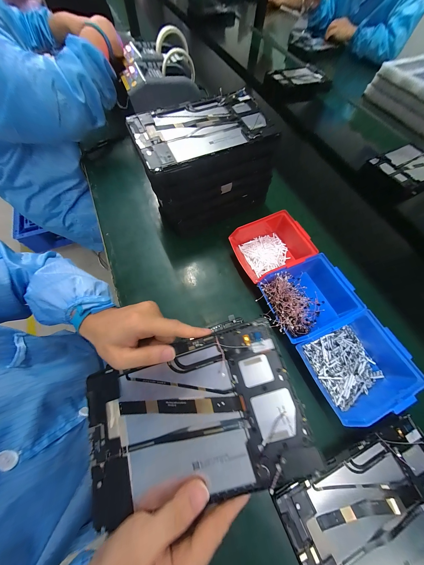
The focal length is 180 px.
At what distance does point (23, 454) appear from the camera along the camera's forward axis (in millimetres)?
189

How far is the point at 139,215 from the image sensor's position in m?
0.452

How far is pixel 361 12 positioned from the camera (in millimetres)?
821

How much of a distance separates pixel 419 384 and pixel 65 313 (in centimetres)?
50.8

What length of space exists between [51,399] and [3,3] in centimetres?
97.9

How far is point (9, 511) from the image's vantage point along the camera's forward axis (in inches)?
6.91

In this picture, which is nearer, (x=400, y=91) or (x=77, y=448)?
(x=77, y=448)

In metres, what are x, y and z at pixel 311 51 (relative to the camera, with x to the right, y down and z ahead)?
(0.466, -1.083, 0.844)

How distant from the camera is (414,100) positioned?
610 mm

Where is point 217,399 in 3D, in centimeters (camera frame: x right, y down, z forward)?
(0.6, 13.0, 20.0)

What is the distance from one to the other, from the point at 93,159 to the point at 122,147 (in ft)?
0.304

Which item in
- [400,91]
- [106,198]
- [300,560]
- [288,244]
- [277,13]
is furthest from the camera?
[277,13]

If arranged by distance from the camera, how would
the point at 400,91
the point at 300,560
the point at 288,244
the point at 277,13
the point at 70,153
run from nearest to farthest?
the point at 300,560
the point at 288,244
the point at 70,153
the point at 400,91
the point at 277,13

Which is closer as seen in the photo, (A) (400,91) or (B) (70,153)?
(B) (70,153)

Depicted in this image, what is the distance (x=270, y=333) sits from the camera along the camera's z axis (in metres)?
0.210

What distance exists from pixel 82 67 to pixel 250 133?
0.429 metres

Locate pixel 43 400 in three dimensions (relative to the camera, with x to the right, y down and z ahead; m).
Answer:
(-0.214, 0.150, 0.229)

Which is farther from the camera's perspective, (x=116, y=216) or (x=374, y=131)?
(x=374, y=131)

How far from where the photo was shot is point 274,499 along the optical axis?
0.798 ft

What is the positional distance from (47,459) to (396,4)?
5.578 ft

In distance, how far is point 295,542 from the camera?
8.88 inches

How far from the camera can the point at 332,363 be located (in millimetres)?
306

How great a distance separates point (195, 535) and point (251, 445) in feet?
0.288
